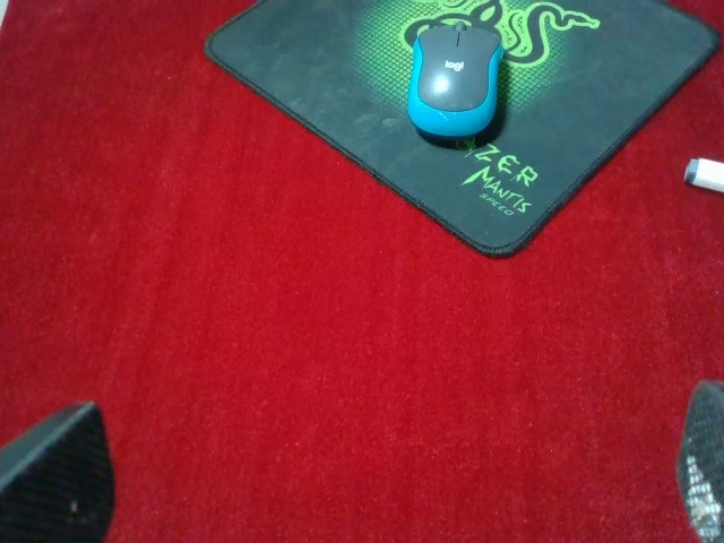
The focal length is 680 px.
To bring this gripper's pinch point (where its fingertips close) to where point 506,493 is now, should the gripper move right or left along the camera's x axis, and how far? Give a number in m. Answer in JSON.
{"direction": "right", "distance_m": 0.063}

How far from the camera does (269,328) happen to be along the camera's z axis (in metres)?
0.38

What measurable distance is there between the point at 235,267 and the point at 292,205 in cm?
5.3

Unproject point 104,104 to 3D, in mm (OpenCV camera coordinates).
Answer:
(-178, -116, 467)

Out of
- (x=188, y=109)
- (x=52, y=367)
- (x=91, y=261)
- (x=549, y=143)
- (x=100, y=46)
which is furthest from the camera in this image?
(x=100, y=46)

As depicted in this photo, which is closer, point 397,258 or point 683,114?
point 397,258

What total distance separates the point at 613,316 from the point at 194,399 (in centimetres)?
22.9

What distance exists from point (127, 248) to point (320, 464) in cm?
17.6

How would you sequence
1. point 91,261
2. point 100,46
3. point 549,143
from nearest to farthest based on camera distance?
1. point 91,261
2. point 549,143
3. point 100,46

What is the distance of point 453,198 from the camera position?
1.366ft

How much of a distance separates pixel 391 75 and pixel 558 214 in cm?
15.1

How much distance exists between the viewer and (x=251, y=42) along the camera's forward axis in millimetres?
491

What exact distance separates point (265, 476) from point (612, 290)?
212mm

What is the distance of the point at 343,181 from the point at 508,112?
4.67 inches

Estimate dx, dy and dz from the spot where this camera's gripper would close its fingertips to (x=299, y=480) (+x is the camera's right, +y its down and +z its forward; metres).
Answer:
(-0.037, 0.070, 0.214)

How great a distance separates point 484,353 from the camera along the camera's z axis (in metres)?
0.37

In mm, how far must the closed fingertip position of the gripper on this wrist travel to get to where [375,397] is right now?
236

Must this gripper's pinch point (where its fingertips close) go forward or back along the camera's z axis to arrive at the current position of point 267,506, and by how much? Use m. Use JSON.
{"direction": "forward", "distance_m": 0.209}

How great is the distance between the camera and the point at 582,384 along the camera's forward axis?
358mm

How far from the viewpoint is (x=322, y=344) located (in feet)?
1.23

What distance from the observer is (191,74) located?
48.0 cm

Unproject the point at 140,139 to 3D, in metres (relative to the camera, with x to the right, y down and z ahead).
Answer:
(-0.149, -0.089, 0.451)

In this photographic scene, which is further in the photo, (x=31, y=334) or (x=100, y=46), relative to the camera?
(x=100, y=46)

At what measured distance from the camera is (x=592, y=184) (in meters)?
0.42

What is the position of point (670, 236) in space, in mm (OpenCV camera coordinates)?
(174, -22, 400)

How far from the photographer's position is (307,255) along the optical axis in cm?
40.3

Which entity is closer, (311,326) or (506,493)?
(506,493)
